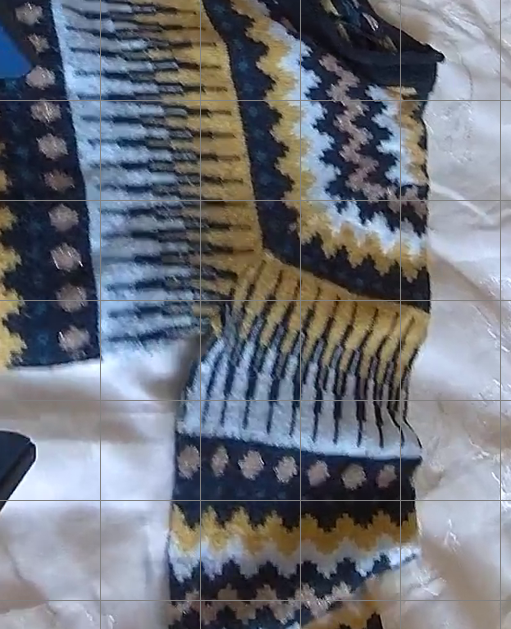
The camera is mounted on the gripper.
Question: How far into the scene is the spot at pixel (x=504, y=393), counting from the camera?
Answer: Its depth is about 349 mm.

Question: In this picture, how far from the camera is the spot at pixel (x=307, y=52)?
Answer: Roughly 292 mm from the viewpoint.

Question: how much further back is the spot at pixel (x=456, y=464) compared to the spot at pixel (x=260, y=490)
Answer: My estimate is 48 mm.

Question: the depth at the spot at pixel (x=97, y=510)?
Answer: It's 248 mm away.

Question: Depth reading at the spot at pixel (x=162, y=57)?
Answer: Depth: 262 mm.

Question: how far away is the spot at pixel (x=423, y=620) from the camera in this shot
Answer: The spot at pixel (x=423, y=620) sits about 297 mm away.

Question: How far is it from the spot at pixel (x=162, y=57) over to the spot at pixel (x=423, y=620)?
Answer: Somewhere around 319 mm.

